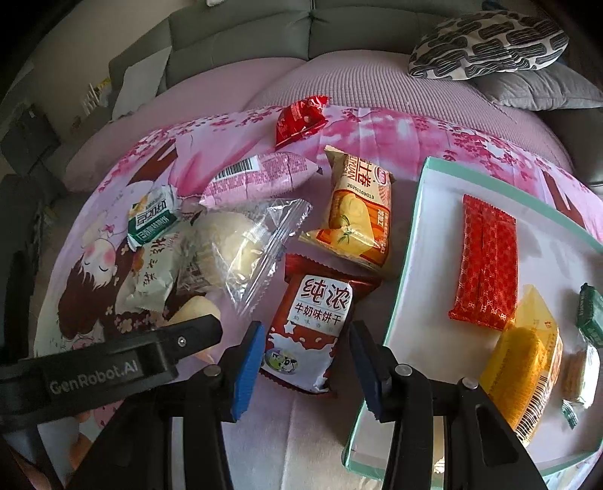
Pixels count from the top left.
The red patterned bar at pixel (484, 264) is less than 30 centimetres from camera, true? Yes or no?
yes
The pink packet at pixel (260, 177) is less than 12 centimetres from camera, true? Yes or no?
no
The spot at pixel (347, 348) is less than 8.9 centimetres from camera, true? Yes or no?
no
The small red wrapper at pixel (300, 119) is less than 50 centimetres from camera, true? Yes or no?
yes
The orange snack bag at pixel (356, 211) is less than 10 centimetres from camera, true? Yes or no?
no
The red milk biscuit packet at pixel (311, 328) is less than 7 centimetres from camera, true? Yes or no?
no
